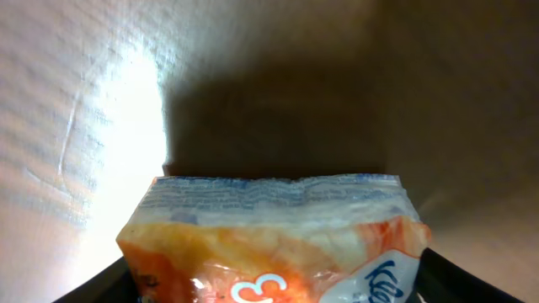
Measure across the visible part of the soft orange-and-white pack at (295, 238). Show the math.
Real size ≈ 7.6 cm
Opposite edges: (116, 238), (429, 238)
Size in the image = 429 − 116 = 313 px
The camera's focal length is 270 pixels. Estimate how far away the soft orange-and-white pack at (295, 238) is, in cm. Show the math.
Distance = focal length × real size ÷ size in the image = 270 × 7.6 ÷ 313 = 6.6 cm
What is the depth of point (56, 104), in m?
0.073
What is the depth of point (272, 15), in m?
0.061
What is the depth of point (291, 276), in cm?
6.3
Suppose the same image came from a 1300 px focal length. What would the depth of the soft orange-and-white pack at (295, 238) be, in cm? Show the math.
Distance = focal length × real size ÷ size in the image = 1300 × 7.6 ÷ 313 = 31.6 cm
